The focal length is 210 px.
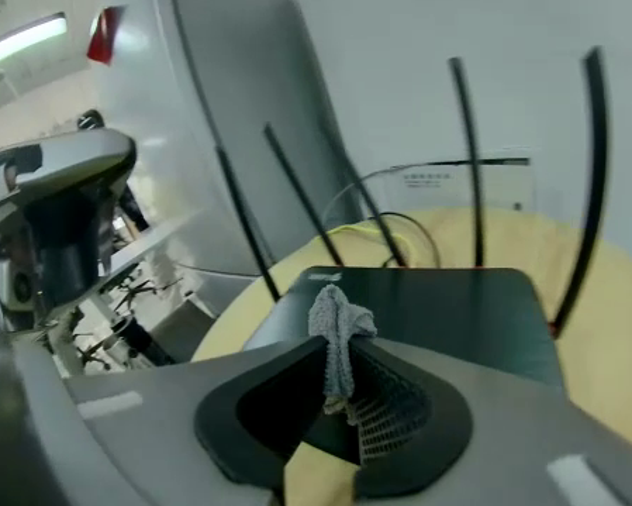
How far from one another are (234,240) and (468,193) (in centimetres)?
43.5

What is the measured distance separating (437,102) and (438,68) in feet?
0.190

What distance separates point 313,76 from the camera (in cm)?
54.2

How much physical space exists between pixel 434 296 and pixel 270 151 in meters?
0.421

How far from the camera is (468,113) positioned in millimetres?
106

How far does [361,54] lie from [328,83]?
9.8 cm

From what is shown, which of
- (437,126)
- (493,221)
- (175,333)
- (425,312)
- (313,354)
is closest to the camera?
(313,354)

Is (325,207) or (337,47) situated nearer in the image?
(337,47)

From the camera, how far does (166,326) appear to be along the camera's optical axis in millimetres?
681

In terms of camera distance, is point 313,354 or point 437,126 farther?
point 437,126

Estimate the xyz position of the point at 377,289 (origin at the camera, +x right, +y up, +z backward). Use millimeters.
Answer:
(55, -33, -183)

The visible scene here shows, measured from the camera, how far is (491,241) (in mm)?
226

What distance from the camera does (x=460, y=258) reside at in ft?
0.747

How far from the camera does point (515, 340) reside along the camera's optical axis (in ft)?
0.310

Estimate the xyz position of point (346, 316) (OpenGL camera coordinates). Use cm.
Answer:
(1.5, -3.3, -10.6)

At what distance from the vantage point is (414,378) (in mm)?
63

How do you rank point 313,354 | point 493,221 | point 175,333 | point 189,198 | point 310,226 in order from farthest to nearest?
point 175,333, point 310,226, point 189,198, point 493,221, point 313,354

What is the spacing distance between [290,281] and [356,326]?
218 mm

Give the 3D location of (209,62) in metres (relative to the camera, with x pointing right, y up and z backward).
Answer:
(-0.200, 0.323, -0.274)

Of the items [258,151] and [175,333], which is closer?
[258,151]

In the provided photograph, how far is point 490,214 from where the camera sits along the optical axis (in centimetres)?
27.5

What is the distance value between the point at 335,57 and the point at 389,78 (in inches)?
5.01

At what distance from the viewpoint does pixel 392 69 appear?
281 millimetres
